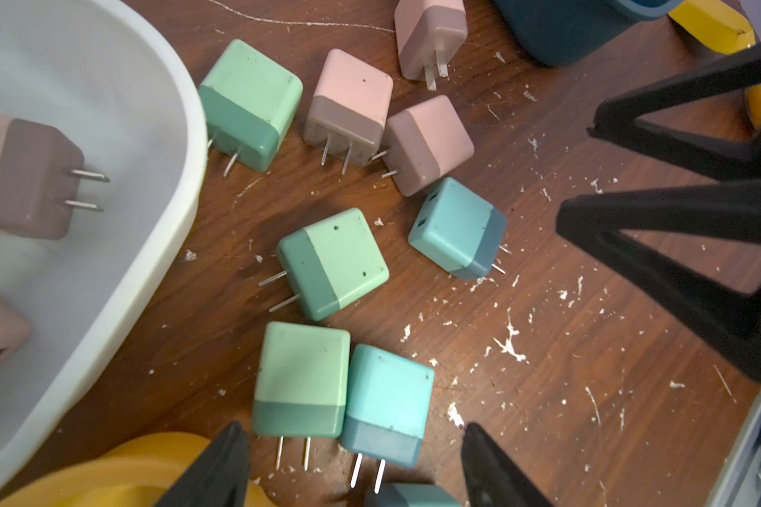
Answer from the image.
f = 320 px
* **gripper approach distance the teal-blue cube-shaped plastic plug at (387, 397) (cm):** 4
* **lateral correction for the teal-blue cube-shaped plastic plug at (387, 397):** right
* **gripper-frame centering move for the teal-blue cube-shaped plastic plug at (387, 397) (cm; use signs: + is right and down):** (2, 4)
